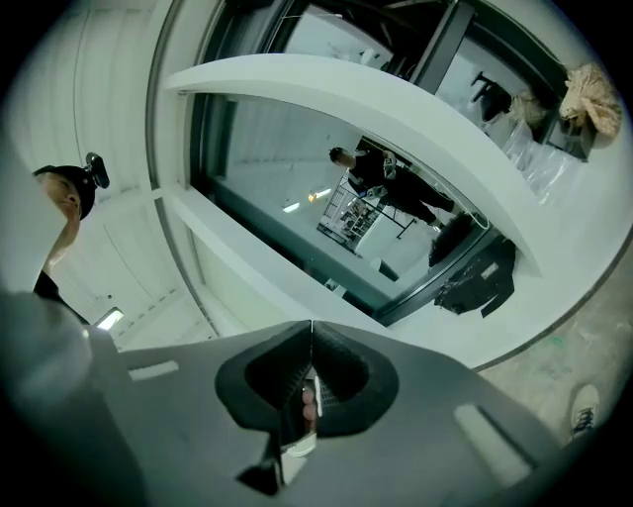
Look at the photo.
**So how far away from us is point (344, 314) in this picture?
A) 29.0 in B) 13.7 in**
A

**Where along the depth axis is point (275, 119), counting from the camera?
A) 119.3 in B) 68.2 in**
B

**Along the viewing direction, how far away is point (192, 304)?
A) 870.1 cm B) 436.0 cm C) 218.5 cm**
C

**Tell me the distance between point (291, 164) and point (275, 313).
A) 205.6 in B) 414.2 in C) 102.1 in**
C

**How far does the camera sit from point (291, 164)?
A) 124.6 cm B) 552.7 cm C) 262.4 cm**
C

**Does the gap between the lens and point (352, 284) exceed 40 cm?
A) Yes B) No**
A

